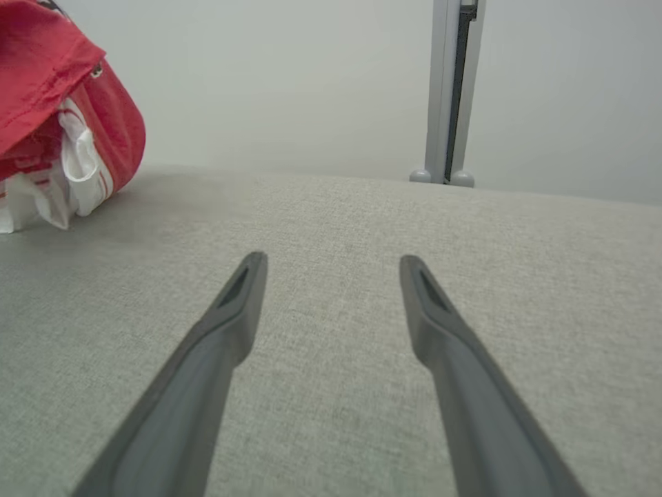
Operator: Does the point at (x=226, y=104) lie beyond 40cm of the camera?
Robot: yes
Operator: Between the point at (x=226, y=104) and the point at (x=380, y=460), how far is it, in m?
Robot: approx. 0.692m
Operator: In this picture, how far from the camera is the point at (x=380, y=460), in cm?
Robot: approx. 12.6cm
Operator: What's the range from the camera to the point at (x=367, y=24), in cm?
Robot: approx. 49.5cm
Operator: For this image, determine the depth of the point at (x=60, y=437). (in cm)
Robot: approx. 14.6cm
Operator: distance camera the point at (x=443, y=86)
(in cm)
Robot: approx. 51.0cm
